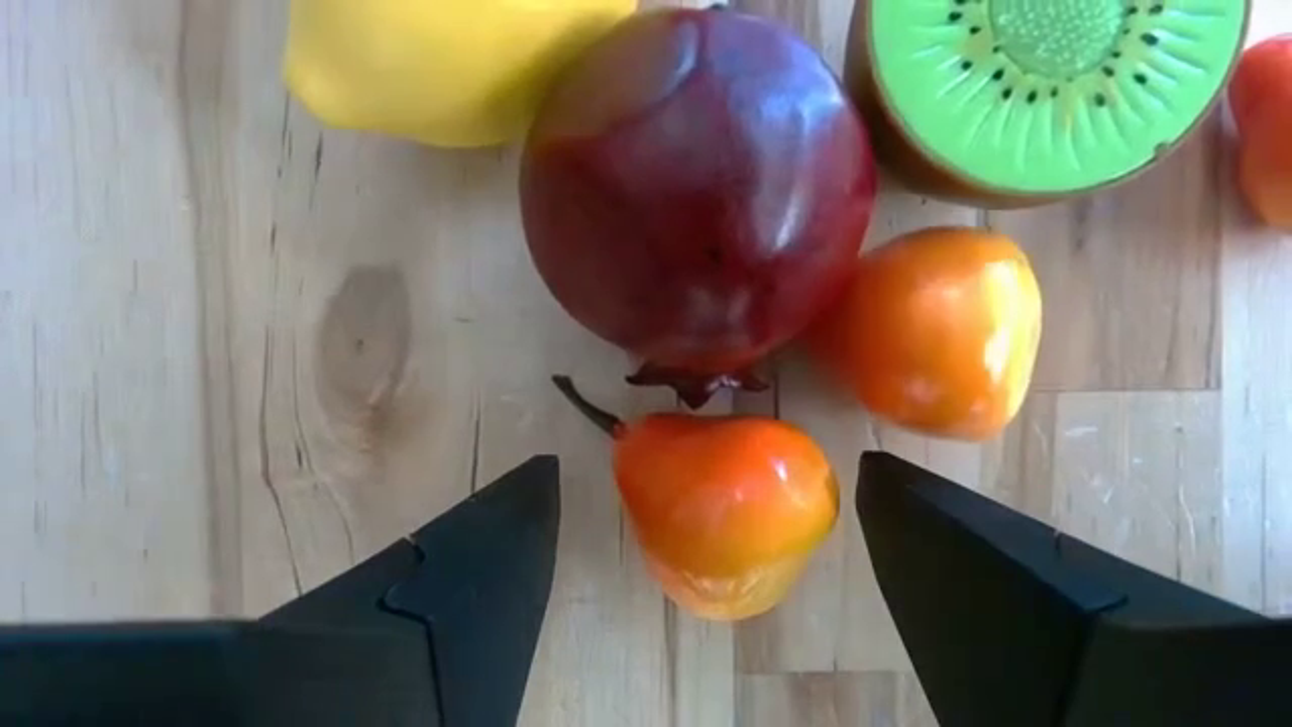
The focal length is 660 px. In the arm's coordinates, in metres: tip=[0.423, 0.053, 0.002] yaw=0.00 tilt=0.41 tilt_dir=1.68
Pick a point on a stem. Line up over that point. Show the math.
Stem: at (588, 406)
Going straight down, the gripper lands at: (723, 475)
Gap right in the image ≈ -0.023 m
Gap up in the image ≈ 0.011 m
Image right, in the arm's axes = (cos(yaw), sin(yaw)) = (cos(0.00), sin(0.00)) = (1.000, 0.000)
Image up, in the arm's axes = (-sin(yaw), cos(yaw)) = (0.000, 1.000)
Move = gap right × image right + gap up × image up = -0.023 × (1.000, 0.000) + 0.011 × (0.000, 1.000) = (-0.023, 0.011) m
Target = tip + move = (0.423, 0.053) + (-0.023, 0.011) = (0.400, 0.064) m
Distance to move = √((-0.023)² + 0.011²) = 0.025 m
Lined up to begin with (within 0.02 m)? 0.025 ≥ 0.02, so no
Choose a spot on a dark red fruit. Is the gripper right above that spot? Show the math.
Dark red fruit: at (697, 192)
Going straight down, the gripper lands at: (723, 475)
Gap right in the image ≈ -0.004 m
Gap up in the image ≈ 0.036 m
Image right, in the arm's axes = (cos(yaw), sin(yaw)) = (cos(0.00), sin(0.00)) = (1.000, 0.000)
Image up, in the arm's axes = (-sin(yaw), cos(yaw)) = (0.000, 1.000)
Move = gap right × image right + gap up × image up = -0.004 × (1.000, 0.000) + 0.036 × (0.000, 1.000) = (-0.004, 0.036) m
Target = tip + move = (0.423, 0.053) + (-0.004, 0.036) = (0.419, 0.089) m
Distance to move = √((-0.004)² + 0.036²) = 0.036 m
Lined up (within 0.02 m)? 0.036 ≥ 0.02, so no
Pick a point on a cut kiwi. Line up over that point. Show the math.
Cut kiwi: at (1050, 91)
Going straight down, the gripper lands at: (723, 475)
Gap right in the image ≈ 0.041 m
Gap up in the image ≈ 0.052 m
Image right, in the arm's axes = (cos(yaw), sin(yaw)) = (cos(0.00), sin(0.00)) = (1.000, 0.000)
Image up, in the arm's axes = (-sin(yaw), cos(yaw)) = (0.000, 1.000)
Move = gap right × image right + gap up × image up = 0.041 × (1.000, 0.000) + 0.052 × (0.000, 1.000) = (0.041, 0.052) m
Target = tip + move = (0.423, 0.053) + (0.041, 0.052) = (0.464, 0.105) m
Distance to move = √(0.041² + 0.052²) = 0.066 m
Lined up to begin with (within 0.02 m)? 0.066 ≥ 0.02, so no
